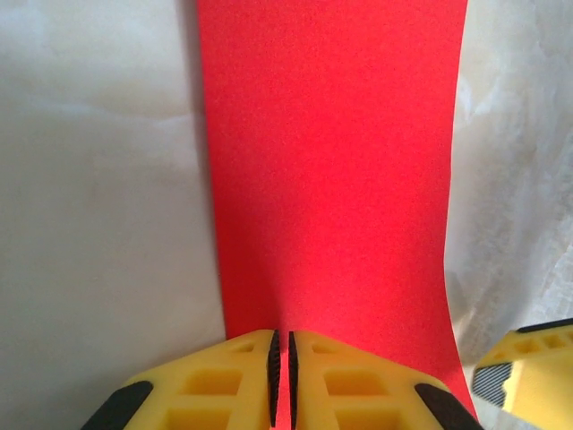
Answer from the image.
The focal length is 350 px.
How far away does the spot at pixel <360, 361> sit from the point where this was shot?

around 2.9in

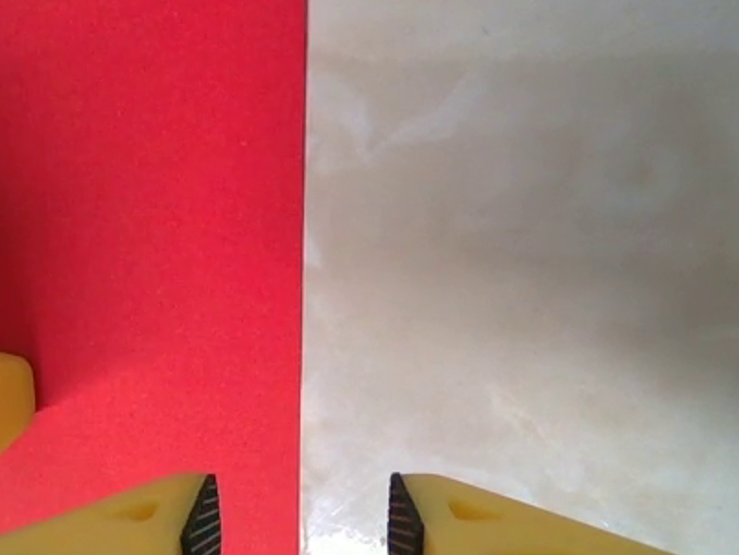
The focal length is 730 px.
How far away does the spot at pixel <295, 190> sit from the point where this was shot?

around 5.7in

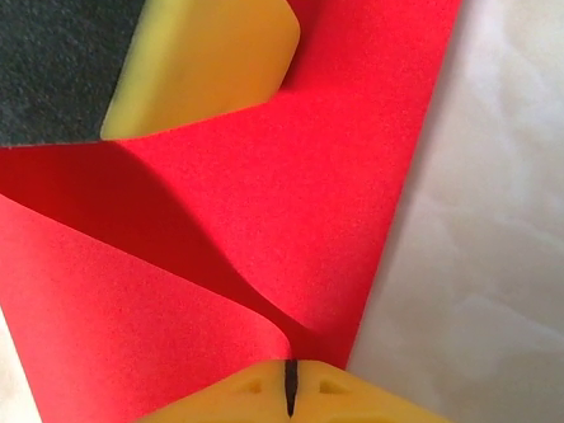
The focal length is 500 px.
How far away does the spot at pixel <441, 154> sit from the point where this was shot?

around 3.4in

